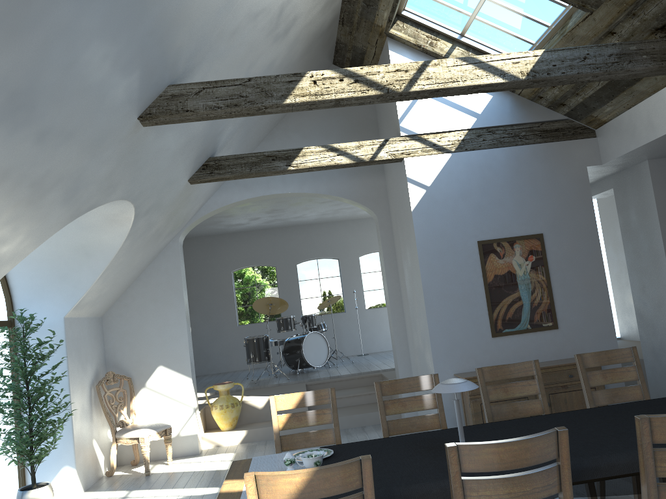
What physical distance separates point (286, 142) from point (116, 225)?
268cm

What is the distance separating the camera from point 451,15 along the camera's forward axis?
6106 mm

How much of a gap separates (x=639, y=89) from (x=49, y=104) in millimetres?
5063

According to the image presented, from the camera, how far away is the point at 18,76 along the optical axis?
9.34 feet

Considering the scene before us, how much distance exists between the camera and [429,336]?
20.1 ft

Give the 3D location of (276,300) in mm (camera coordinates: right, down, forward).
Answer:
(-961, 872, 9853)

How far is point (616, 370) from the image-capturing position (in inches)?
166

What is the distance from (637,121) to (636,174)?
3.87ft

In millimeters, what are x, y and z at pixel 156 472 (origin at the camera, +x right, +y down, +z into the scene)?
(-1961, 2482, 6407)

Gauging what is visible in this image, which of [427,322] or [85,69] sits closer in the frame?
[85,69]

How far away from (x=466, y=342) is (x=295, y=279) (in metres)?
6.76

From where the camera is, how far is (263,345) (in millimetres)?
10047

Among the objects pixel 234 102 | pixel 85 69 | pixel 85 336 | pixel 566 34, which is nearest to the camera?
pixel 85 69

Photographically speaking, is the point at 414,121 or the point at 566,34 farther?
the point at 414,121

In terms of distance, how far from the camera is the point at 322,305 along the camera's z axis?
10791 millimetres

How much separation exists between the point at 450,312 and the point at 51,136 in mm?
4218

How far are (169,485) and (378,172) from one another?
444cm

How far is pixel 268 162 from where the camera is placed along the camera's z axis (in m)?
6.23

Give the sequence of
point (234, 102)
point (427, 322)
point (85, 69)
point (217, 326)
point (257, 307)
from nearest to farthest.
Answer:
point (85, 69) < point (234, 102) < point (427, 322) < point (257, 307) < point (217, 326)

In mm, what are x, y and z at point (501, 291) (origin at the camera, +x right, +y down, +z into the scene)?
(1812, 452, 6217)

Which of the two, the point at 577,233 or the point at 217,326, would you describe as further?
the point at 217,326

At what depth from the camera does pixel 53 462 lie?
19.1ft

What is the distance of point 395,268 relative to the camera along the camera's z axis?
746 centimetres
